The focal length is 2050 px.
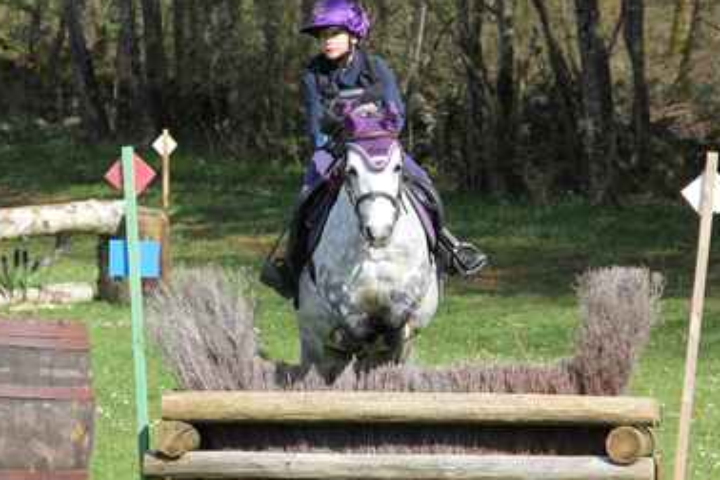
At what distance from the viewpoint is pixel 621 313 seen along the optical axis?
34.2 ft

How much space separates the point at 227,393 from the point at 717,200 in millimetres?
2771

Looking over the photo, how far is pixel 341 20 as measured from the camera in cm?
1168

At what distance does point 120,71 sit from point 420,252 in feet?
119

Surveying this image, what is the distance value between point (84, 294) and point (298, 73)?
1916 centimetres

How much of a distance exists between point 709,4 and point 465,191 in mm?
15470

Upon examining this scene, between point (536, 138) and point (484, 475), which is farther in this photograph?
point (536, 138)

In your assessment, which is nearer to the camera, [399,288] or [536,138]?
[399,288]

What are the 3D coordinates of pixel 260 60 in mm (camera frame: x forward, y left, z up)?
(42624, 2072, 3730)

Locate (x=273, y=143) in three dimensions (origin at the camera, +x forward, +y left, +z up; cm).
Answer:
(4149, 175, 194)

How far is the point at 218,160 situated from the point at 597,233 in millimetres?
13332

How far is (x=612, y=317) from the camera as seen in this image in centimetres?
1043

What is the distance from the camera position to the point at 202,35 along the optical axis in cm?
4565

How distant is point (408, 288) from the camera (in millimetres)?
10777

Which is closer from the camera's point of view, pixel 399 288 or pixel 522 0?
pixel 399 288

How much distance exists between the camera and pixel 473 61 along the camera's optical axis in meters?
34.3

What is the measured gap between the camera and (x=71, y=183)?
38362 mm

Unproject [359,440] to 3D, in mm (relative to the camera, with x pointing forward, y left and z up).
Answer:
(10279, 5, -1008)

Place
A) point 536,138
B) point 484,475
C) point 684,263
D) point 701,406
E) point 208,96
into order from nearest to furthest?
point 484,475 < point 701,406 < point 684,263 < point 536,138 < point 208,96

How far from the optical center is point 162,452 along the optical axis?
1021cm

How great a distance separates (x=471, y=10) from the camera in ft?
111

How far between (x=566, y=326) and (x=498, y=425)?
11460 mm

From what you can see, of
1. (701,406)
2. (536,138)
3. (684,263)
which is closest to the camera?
(701,406)
